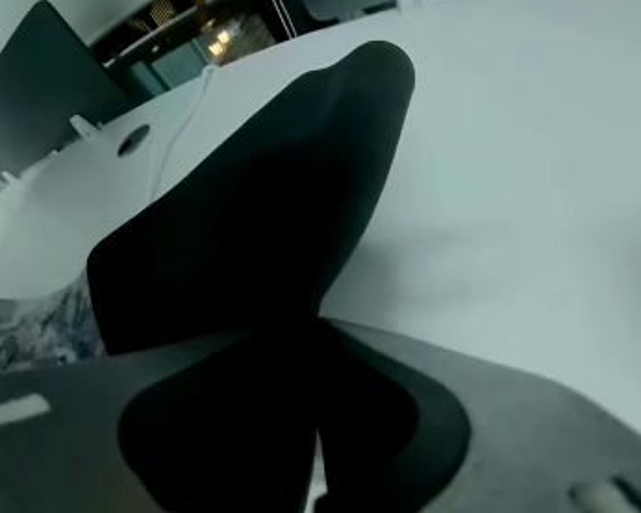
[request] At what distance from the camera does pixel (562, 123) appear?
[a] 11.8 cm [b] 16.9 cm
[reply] [b]
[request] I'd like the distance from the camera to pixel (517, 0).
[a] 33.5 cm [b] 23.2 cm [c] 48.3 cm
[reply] [b]
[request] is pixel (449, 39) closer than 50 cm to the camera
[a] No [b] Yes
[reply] [b]
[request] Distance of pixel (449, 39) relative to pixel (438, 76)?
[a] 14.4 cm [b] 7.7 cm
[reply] [b]
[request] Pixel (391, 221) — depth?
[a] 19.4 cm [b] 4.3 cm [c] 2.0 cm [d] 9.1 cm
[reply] [a]
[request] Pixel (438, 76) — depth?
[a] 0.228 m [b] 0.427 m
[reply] [a]
